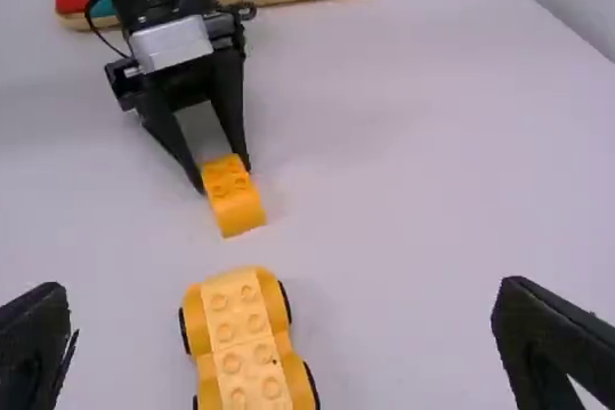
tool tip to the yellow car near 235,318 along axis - 0.099m.
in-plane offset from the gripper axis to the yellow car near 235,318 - Left: 0.025m / down: 0.112m.
